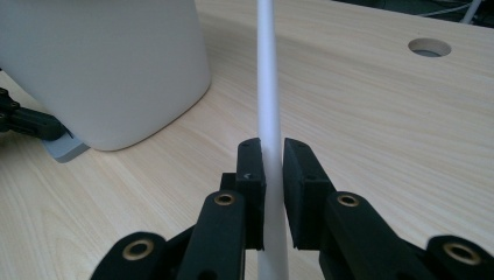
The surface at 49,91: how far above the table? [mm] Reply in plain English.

Relative to the table, the height of the surface at 49,91 is 89 millimeters.

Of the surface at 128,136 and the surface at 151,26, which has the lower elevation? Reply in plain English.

Of the surface at 128,136 and the surface at 151,26, the surface at 128,136 is lower.

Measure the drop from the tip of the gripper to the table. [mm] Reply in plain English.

The tool tip's height over the table is 111 millimeters.

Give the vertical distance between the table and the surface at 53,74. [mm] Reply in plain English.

The surface at 53,74 is 104 millimeters above the table.

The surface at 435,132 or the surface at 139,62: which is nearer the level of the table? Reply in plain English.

Of the surface at 435,132 and the surface at 139,62, the surface at 435,132 is lower.

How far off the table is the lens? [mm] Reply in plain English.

The camera is 201 millimeters above the table.

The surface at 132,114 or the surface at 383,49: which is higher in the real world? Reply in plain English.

The one that's higher is the surface at 132,114.

